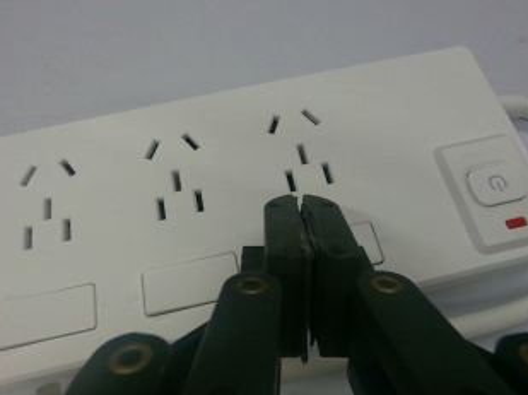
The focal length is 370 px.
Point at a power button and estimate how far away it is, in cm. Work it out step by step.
Location: (496, 183)
Endpoints: (491, 165), (501, 205)
Size in the image = √((501 − 491)² + (205 − 165)²) = 41 px
True size ≈ 1.4 cm
Distance = focal length × true size / size in the image = 370 × 1.4 / 41 = 12.6 cm
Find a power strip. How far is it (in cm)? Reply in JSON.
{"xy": [81, 223], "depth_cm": 12.2}
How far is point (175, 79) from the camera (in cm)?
17.5
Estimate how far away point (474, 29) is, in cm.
18.1
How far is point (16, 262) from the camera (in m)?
0.12
